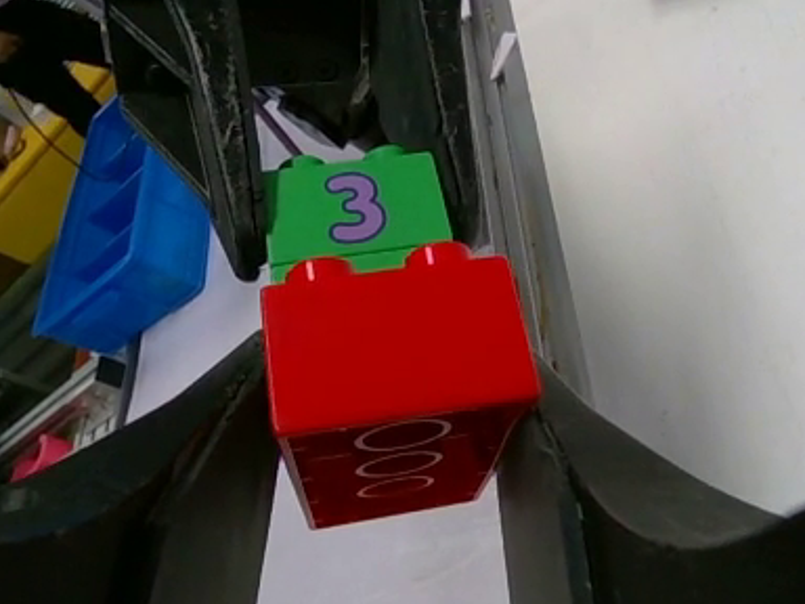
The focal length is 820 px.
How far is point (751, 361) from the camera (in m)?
0.368
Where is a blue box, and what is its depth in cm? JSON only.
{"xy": [131, 248], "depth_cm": 78.5}
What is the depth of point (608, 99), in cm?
51.3
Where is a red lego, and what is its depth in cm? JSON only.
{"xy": [401, 370], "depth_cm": 9.7}
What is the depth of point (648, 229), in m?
0.444
